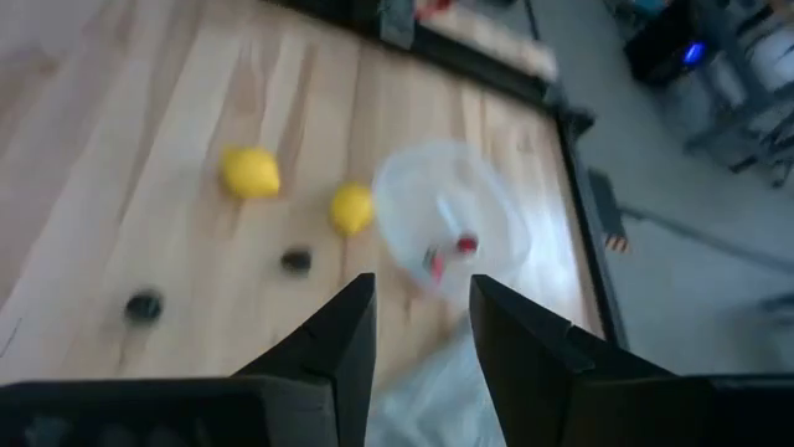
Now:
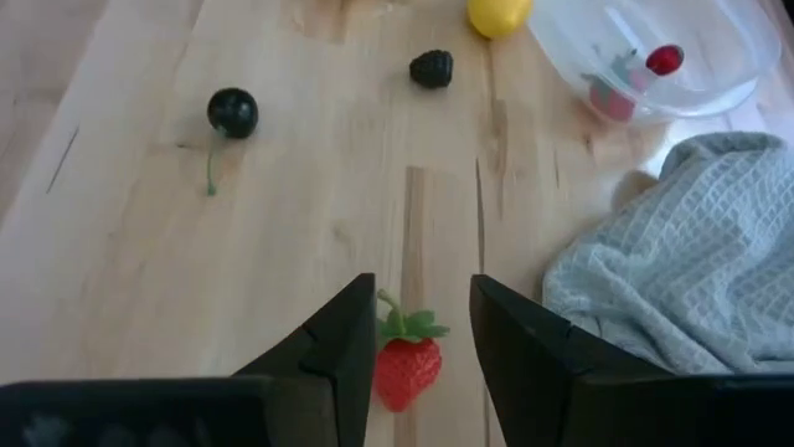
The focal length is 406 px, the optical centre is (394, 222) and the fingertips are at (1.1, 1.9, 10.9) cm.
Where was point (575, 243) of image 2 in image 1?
[381, 392]
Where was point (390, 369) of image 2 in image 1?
out of view
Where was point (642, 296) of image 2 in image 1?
[417, 428]
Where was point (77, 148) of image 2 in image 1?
[20, 335]
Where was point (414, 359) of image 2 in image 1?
out of view
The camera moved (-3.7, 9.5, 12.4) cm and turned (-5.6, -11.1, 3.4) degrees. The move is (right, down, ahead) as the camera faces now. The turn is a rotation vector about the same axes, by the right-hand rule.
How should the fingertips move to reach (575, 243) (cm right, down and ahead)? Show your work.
Match in image 1: (381, 392)
Lens distortion: small
Corrected for the turn = (381, 392) rotated by (5.6, 11.1, -3.4) degrees = (468, 347)
Parallax in x = 468 - 575 = -107 px
Pixels from centre = 468 - 394 = 74 px
Depth = (focal length * move right - pixels from centre * move ahead) / parallax = (406 * (-3.7) - 74 * 12.4) / (-107) = (-1502.2 - 917.6) / (-107) = -2419.8 / (-107) = 22.6 cm
Right of the camera = (x - centre x) * depth / focal length = (575 - 394) * 22.6 / 406 = 10.1 cm
Down from the camera = (y - centre y) * depth / focal length = (243 - 222) * 22.6 / 406 = 1.2 cm
From the fingertips = (right, down, depth) - fingertips = (10.1, 1.2, 22.6) - (1.1, 1.9, 10.9) = (9.0, -0.7, 11.7) cm
Between the fingers? no
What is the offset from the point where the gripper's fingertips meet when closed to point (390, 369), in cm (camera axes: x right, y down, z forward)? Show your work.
Match in image 1: out of view, so can't triangulate
Estimated depth ~ 16.4 cm
Right of the camera = (x - centre x) * depth / focal length = (390 - 394) * 16.4 / 406 = -0.2 cm
Down from the camera = (y - centre y) * depth / focal length = (369 - 222) * 16.4 / 406 = 5.9 cm
From the fingertips = (right, down, depth) - fingertips = (-0.2, 5.9, 16.4) - (1.1, 1.9, 10.9) = (-1.3, 4.0, 5.5) cm
Between the fingers? no
